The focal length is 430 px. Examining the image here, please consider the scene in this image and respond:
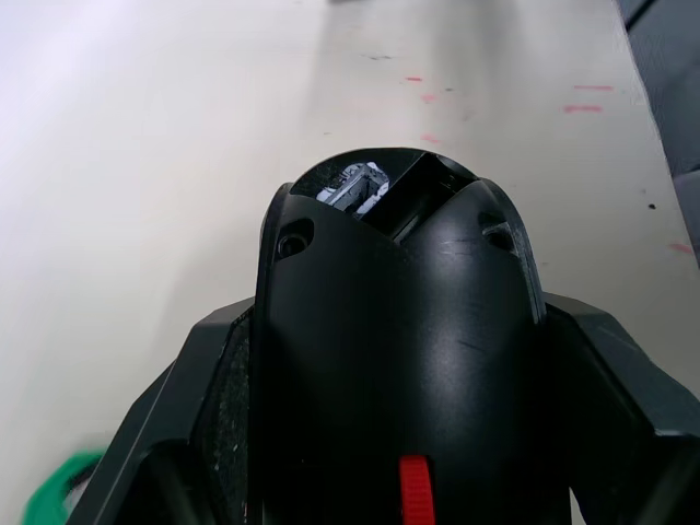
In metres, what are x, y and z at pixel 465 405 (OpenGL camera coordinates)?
(0.020, -0.024, -0.073)

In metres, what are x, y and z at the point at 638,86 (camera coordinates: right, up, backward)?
(0.170, 0.104, -0.250)

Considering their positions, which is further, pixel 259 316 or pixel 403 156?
pixel 403 156

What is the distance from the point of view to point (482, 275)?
8.4 cm

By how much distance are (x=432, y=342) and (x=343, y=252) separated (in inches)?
0.95

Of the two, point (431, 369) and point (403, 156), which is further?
point (403, 156)

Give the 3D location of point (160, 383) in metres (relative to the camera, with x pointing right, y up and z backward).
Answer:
(-0.029, -0.018, -0.064)

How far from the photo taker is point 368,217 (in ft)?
0.305

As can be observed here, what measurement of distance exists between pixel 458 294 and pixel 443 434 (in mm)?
25

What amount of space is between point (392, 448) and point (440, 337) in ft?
0.068

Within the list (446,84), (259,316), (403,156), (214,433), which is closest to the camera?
(214,433)

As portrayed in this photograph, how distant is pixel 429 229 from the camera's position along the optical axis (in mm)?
87

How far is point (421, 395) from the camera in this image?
7.3cm

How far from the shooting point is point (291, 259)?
0.283 feet

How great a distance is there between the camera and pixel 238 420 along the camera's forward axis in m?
0.071

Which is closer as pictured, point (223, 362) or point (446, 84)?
point (223, 362)

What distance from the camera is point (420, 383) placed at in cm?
7.4

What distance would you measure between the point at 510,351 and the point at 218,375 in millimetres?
51

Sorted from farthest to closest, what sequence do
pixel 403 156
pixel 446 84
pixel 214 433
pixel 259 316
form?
pixel 446 84
pixel 403 156
pixel 259 316
pixel 214 433

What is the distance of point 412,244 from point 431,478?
4.2 centimetres

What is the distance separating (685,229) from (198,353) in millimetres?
228

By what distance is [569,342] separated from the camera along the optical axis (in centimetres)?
7.5

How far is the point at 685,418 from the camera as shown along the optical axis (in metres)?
0.056
